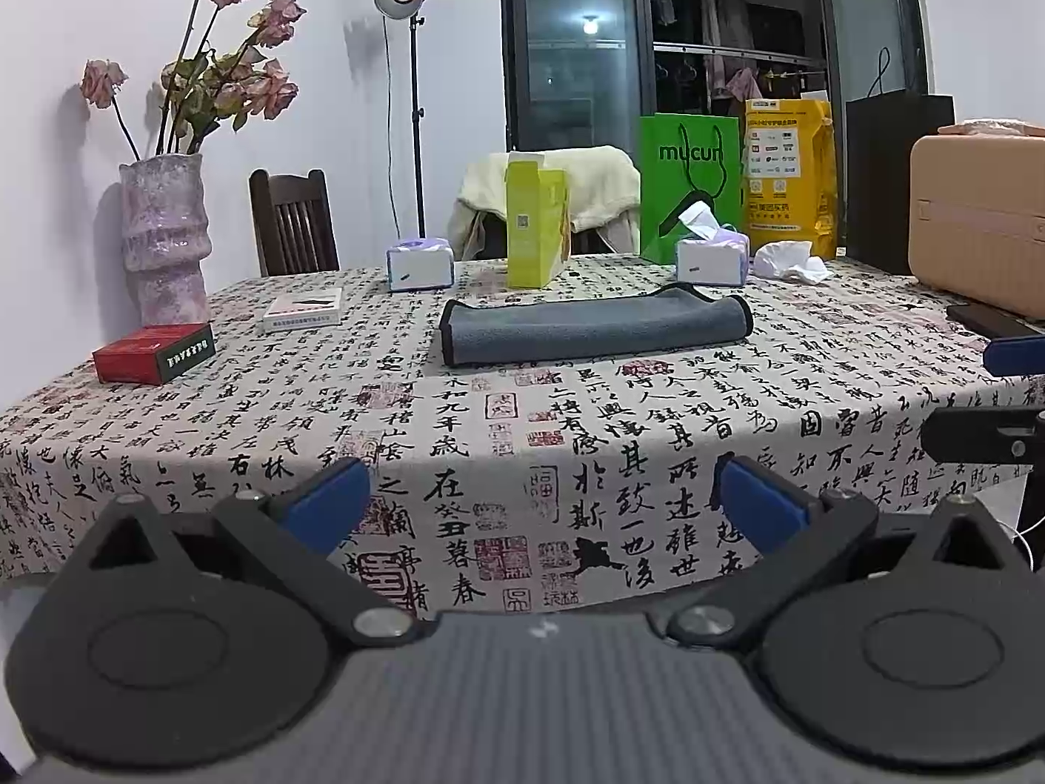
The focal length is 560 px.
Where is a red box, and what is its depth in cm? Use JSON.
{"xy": [152, 354], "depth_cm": 44.0}
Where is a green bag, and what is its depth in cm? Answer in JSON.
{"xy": [691, 157], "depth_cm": 94.5}
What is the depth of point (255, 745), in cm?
3.5
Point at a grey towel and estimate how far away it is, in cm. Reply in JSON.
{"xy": [675, 317], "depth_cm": 51.3}
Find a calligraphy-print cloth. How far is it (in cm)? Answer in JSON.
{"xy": [547, 484], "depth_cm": 33.7}
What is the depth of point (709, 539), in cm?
35.7
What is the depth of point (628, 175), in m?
1.790
